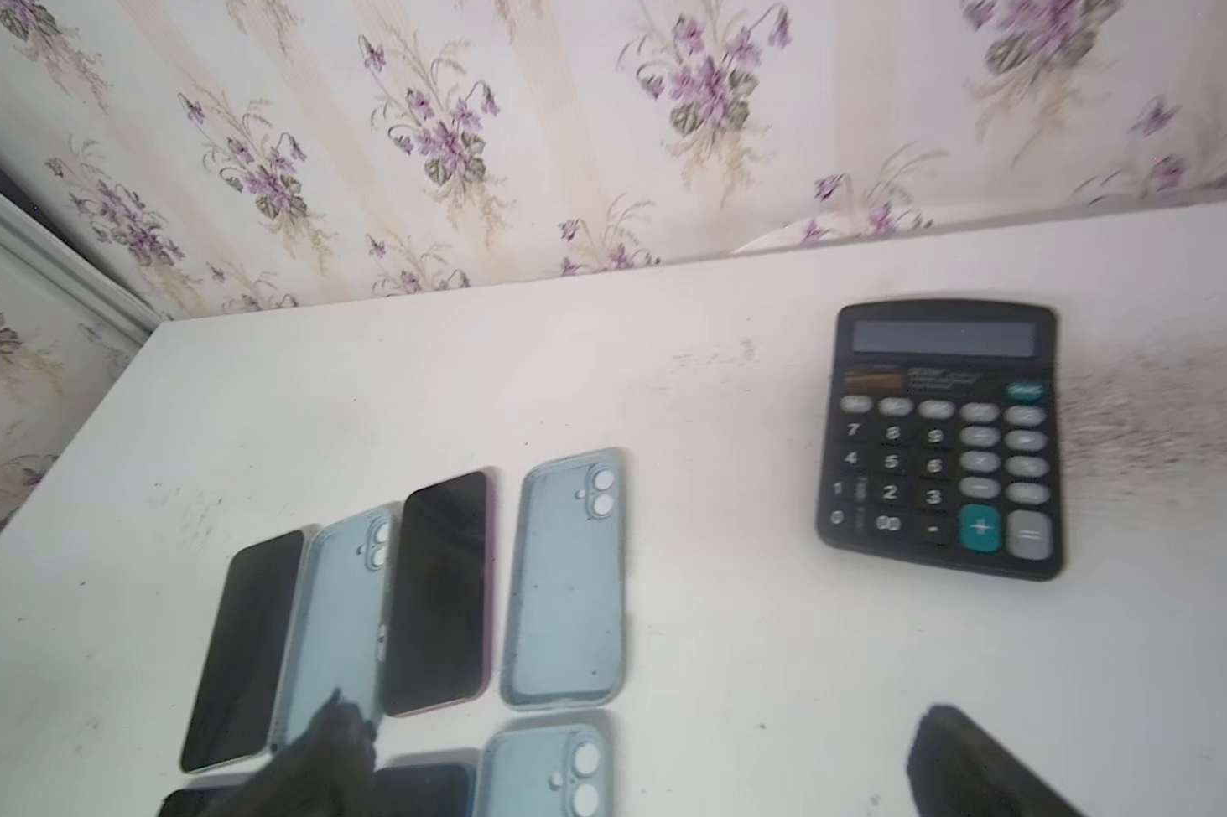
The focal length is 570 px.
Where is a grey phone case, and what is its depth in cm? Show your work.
Pixel: (567, 602)
Edge pixels: (562, 705), (563, 460)
Size in the image = sqrt((563 - 562)^2 + (705 - 460)^2) = 245 px
Physical size: about 15.2 cm
Depth = focal length * physical size / size in the image = 570 * 15.2 / 245 = 35.4 cm
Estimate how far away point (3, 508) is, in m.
0.629
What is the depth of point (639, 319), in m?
0.475
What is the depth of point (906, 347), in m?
0.347
